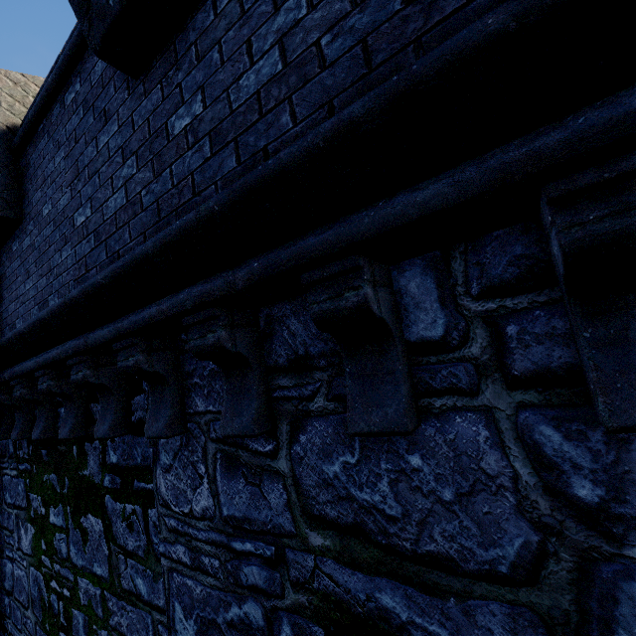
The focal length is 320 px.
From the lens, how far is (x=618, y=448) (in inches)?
47.1

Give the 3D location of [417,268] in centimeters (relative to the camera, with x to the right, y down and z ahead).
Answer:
(51, -25, 162)

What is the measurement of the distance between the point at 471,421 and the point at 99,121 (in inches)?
135

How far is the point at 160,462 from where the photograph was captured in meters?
2.93

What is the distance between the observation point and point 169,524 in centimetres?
284

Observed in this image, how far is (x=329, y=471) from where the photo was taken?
1907 mm

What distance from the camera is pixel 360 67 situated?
4.14 ft

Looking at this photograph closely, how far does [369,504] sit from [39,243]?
405cm

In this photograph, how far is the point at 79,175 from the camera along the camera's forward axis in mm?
2791

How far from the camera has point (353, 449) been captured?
5.97 ft

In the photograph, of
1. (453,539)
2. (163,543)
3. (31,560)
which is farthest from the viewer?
(31,560)

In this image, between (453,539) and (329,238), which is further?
(453,539)

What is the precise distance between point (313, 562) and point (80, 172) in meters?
3.55

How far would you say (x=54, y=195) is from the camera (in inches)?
124

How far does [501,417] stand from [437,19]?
1.56 m

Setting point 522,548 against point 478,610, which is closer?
point 522,548

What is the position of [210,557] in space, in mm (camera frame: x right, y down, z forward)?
(-854, 1900, 2518)

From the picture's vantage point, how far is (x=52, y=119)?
320 centimetres

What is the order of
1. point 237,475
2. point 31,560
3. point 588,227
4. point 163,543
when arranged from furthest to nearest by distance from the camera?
point 31,560 → point 163,543 → point 237,475 → point 588,227

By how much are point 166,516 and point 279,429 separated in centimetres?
169

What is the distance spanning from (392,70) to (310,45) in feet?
1.53

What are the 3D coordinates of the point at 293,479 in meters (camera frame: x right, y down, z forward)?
(-0.16, 1.05, 2.06)

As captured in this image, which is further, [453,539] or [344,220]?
[453,539]
